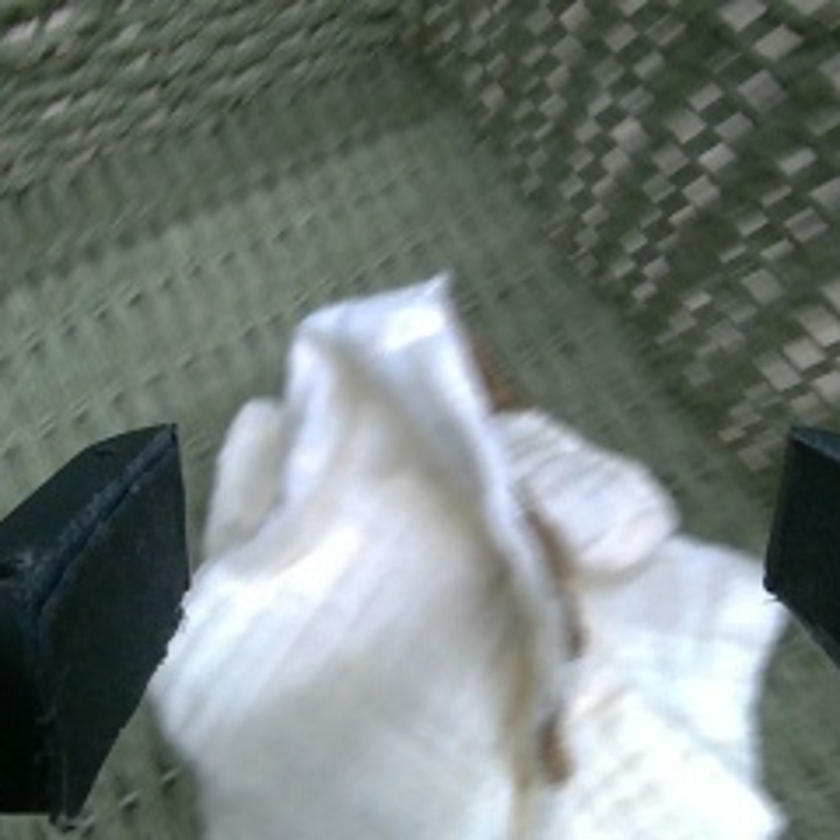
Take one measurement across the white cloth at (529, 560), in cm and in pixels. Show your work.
True size ~ 12.6 cm
Opposite edges: (208, 560), (750, 560)
Size in the image = 750 - 208 = 542 px
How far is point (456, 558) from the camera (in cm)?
16.4
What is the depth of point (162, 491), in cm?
8.9
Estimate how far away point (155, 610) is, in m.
0.088
